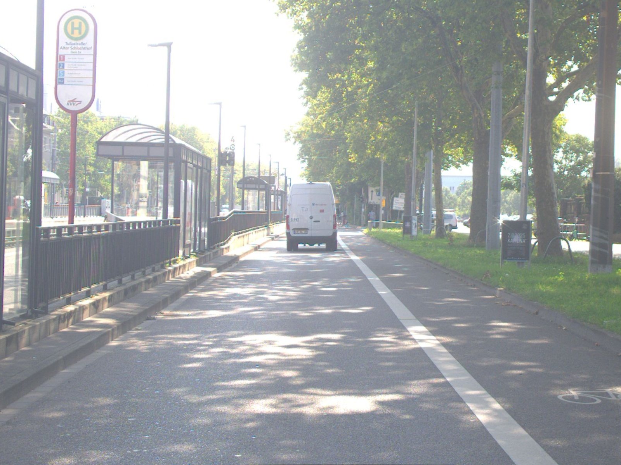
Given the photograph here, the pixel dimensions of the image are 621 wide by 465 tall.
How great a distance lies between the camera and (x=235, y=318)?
18218 millimetres

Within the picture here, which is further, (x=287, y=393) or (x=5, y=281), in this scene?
(x=5, y=281)

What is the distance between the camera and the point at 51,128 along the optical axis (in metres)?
14.9

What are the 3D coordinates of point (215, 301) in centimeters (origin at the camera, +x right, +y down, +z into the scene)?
(-152, 110, 2139)

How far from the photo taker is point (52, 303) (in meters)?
14.4

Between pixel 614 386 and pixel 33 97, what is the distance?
6303 millimetres

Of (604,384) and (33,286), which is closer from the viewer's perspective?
(604,384)

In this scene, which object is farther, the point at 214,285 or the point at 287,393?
the point at 214,285

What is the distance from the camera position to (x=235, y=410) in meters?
9.82

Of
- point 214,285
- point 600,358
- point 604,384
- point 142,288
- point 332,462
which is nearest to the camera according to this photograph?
point 332,462

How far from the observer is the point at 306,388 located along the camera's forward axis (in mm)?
10938

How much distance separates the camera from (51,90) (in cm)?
1447

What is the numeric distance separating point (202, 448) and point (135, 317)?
330 inches

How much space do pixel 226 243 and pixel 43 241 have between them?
25.8 m

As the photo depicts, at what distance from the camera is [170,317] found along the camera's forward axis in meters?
18.2

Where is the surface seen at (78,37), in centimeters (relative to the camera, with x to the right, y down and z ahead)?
(-308, -258, 1774)

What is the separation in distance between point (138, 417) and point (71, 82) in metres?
9.06

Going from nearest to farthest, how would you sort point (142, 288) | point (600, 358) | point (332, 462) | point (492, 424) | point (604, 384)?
point (332, 462) < point (492, 424) < point (604, 384) < point (600, 358) < point (142, 288)

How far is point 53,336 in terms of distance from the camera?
45.1ft

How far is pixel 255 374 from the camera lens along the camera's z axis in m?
12.0

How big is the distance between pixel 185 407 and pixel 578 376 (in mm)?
3760

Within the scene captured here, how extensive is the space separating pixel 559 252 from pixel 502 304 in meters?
15.4

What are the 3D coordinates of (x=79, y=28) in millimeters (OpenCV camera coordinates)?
(-3070, -2696, 17745)
